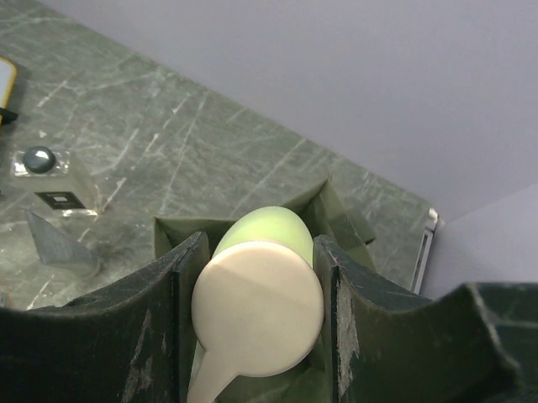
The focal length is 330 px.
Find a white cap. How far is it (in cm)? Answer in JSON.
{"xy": [257, 306], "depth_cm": 11.3}
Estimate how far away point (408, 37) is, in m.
0.462
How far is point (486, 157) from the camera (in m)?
0.575
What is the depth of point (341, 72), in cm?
56.3
